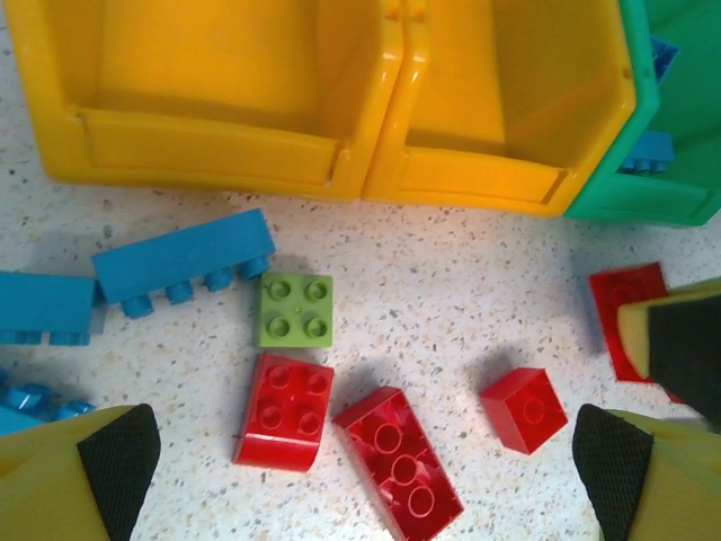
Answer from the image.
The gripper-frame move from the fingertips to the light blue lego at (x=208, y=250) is 61 millimetres left, 3 millimetres up and 84 millimetres forward.
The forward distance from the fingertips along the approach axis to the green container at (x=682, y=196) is 191 millimetres.
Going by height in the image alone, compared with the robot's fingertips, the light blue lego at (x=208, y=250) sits higher.
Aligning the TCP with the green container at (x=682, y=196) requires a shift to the right.
